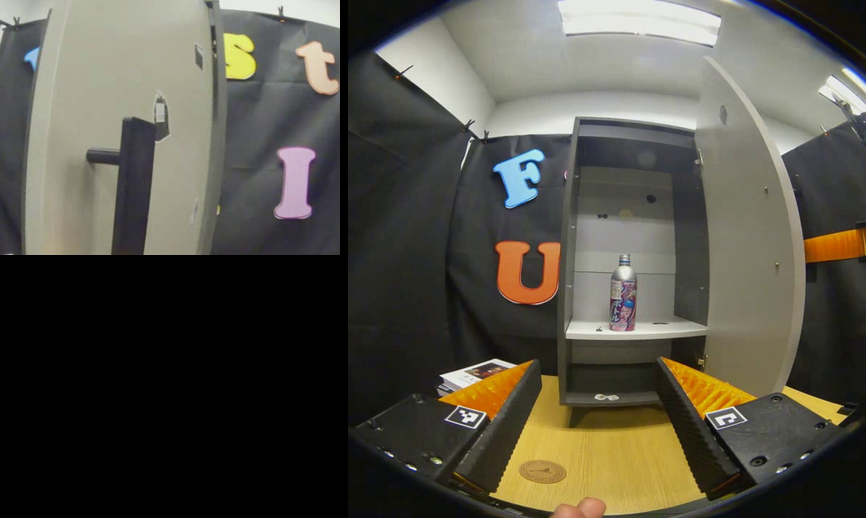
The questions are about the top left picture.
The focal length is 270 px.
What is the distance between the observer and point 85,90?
0.133 m

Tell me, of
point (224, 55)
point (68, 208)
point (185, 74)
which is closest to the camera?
point (68, 208)

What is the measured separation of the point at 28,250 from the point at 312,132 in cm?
102.3

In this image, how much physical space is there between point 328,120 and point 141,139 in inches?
39.52

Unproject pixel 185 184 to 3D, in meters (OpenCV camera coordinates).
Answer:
(0.022, 0.082, 0.325)

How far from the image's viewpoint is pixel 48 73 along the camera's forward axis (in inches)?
4.34

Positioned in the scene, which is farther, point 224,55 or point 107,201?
point 224,55

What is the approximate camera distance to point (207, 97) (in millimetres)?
421

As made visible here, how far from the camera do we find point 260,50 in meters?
1.030

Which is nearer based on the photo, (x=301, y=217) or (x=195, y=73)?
(x=195, y=73)

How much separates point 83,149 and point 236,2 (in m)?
1.299

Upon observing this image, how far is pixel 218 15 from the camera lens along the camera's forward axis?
0.497 m

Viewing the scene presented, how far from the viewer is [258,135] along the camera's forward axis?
0.948 metres

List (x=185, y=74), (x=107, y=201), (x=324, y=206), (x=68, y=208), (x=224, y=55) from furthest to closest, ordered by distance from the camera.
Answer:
(x=324, y=206) → (x=224, y=55) → (x=185, y=74) → (x=107, y=201) → (x=68, y=208)

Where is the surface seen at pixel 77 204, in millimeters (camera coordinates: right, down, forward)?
(-46, 44, 119)

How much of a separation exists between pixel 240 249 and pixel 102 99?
36.95 inches

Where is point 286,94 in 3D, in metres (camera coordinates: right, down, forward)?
(0.473, -0.161, 0.961)

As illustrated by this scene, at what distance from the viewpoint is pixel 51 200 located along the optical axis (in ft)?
0.330

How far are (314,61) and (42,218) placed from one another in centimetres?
117.2

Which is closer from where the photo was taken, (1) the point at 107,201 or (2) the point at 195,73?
(1) the point at 107,201

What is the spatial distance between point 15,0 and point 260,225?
78.61 inches

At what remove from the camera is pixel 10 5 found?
1303 millimetres

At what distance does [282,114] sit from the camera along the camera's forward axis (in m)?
0.947
